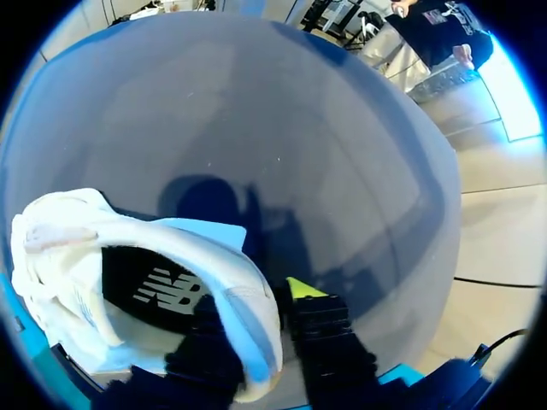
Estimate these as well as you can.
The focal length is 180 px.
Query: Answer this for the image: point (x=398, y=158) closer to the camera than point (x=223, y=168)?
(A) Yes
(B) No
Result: (B)
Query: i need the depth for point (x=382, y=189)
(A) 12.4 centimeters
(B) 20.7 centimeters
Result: (B)
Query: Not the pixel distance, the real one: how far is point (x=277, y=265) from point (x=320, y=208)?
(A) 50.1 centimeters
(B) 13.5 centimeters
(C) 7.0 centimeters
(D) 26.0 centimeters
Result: (C)
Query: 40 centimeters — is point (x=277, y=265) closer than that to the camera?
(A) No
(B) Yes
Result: (B)
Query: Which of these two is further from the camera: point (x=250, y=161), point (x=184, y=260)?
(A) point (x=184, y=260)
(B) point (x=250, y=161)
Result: (B)
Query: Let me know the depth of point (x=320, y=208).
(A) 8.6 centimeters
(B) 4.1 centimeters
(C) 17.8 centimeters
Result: (C)
